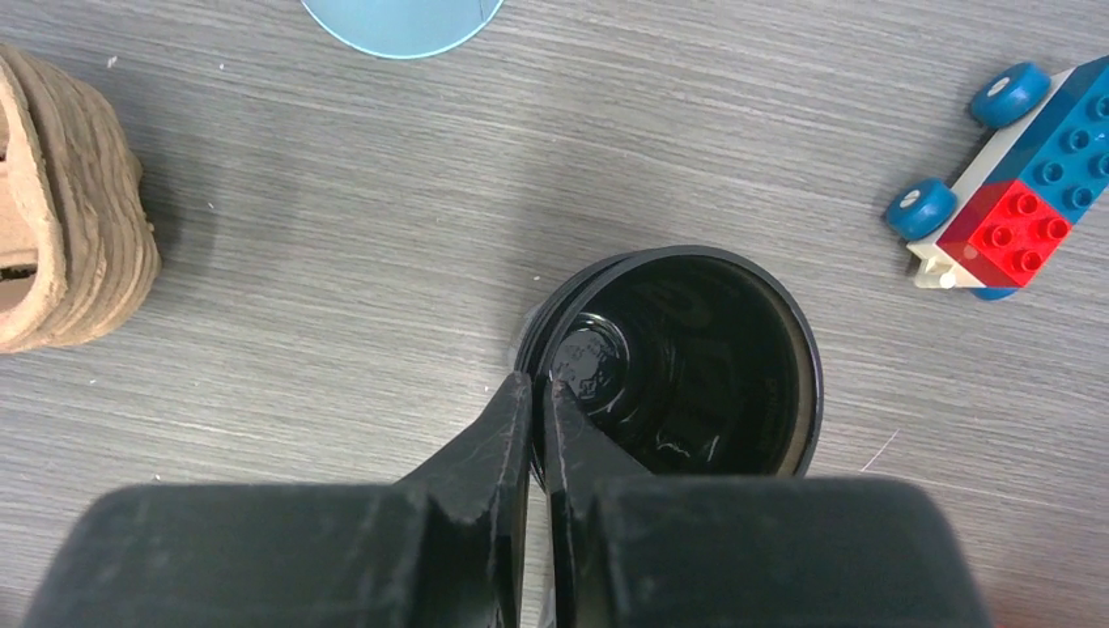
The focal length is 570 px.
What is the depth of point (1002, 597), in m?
0.291
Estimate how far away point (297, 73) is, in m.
0.256
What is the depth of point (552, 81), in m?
0.261
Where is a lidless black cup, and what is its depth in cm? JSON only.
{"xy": [671, 334], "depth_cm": 19.7}
